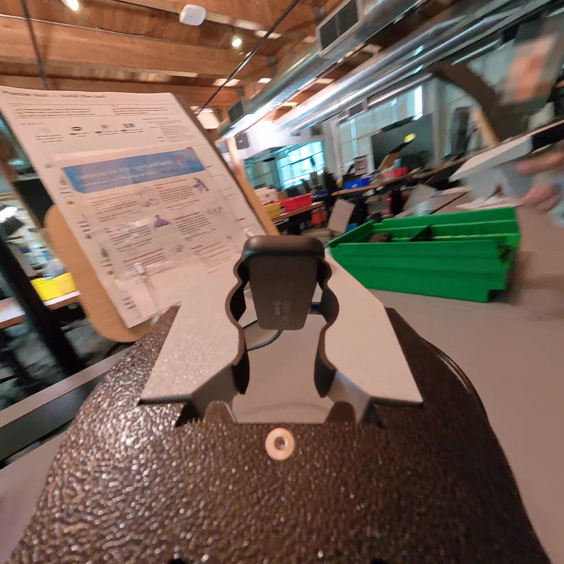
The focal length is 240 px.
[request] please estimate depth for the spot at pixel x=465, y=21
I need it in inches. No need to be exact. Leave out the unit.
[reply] 154
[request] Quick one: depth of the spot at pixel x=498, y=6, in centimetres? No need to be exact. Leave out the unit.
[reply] 364
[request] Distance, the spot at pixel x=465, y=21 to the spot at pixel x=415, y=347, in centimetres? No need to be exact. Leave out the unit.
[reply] 651
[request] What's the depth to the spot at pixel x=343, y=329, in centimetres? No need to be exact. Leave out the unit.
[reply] 8
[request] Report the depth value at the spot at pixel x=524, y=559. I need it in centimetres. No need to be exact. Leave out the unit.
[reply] 4
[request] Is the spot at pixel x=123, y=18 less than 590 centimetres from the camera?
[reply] yes
